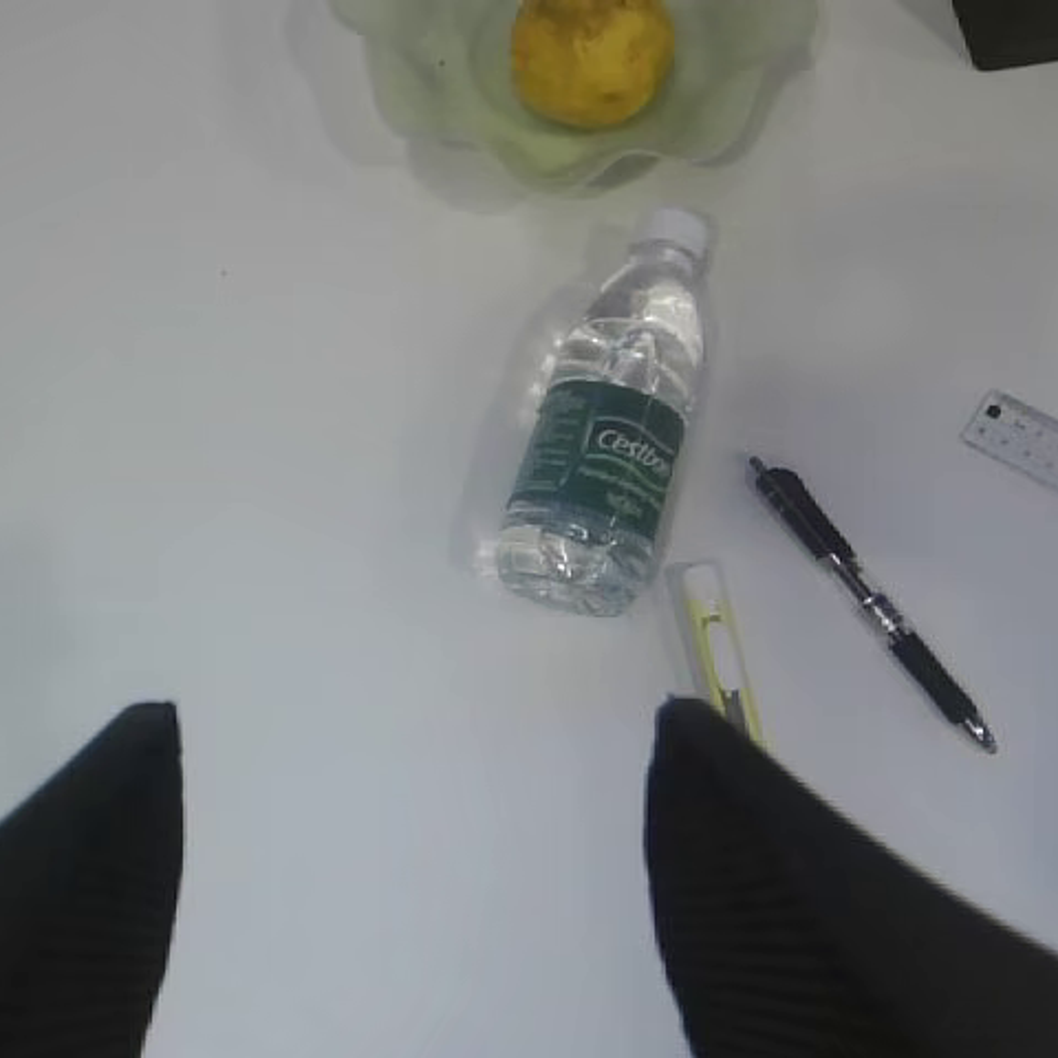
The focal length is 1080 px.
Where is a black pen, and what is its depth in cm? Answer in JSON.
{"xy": [776, 483], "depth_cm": 46.4}
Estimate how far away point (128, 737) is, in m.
0.11
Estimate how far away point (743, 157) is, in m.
0.52
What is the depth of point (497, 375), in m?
0.50
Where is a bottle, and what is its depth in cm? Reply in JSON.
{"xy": [576, 549], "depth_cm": 41.9}
